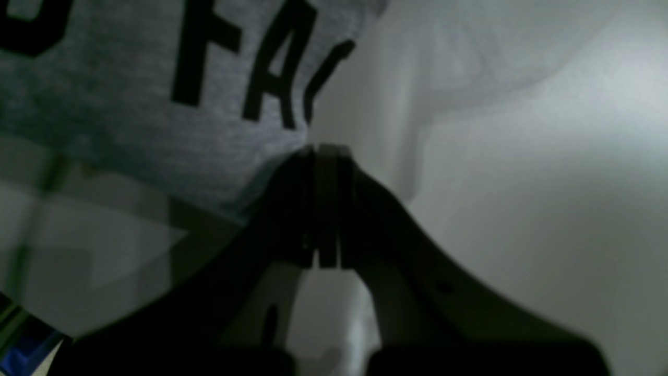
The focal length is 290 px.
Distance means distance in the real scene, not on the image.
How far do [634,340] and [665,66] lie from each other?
6.94 inches

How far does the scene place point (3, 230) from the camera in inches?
3.85

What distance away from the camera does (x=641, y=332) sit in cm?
18.7

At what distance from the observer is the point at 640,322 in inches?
7.25

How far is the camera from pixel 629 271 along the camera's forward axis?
168mm

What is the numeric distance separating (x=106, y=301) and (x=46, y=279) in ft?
0.071

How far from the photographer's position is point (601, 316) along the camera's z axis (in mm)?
174

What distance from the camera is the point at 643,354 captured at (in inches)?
7.68

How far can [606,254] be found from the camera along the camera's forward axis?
16.0 cm

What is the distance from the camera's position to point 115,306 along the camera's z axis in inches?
4.49

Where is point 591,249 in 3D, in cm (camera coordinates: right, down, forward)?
(14.2, 3.4, 15.7)

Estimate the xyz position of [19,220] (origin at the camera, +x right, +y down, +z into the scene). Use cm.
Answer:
(-11.1, 1.1, 9.8)

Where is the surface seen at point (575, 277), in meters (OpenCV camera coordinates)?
(0.135, 0.050, 0.160)

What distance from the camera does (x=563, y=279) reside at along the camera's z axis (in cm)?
15.8
